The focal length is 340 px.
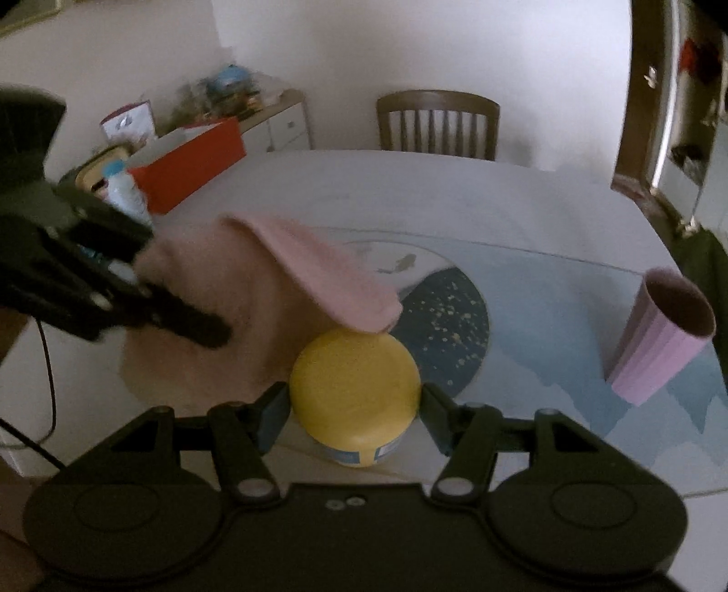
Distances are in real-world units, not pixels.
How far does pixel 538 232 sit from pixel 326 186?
0.35 m

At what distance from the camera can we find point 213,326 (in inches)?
5.64

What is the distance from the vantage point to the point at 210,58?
99.8 centimetres

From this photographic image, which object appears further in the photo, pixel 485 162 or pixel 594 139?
pixel 594 139

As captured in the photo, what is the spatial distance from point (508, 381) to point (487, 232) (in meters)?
0.23

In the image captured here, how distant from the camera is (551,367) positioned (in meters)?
0.27

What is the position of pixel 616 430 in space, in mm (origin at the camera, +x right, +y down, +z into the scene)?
(216, 99, 211)

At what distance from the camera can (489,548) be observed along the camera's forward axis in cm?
4.1

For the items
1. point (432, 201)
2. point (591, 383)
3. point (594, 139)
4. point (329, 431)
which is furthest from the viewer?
point (594, 139)

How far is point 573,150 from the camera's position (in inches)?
40.69

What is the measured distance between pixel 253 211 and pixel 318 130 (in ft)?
3.19

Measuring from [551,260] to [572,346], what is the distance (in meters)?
0.13

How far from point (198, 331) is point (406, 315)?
0.729ft

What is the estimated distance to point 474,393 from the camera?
259 millimetres

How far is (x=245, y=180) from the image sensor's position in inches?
24.69

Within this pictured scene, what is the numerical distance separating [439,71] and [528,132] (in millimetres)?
410

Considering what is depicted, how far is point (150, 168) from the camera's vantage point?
1.652ft

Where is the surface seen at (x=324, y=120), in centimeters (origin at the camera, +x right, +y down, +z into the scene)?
(-14.6, -79.5, 124.3)

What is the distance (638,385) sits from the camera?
20.6cm

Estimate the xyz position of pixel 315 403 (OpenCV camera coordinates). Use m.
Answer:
(-0.017, 0.035, 0.127)

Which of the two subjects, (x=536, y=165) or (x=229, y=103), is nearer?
(x=229, y=103)

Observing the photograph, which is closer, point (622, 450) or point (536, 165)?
point (622, 450)

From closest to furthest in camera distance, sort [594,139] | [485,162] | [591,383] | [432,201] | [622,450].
1. [622,450]
2. [591,383]
3. [432,201]
4. [485,162]
5. [594,139]
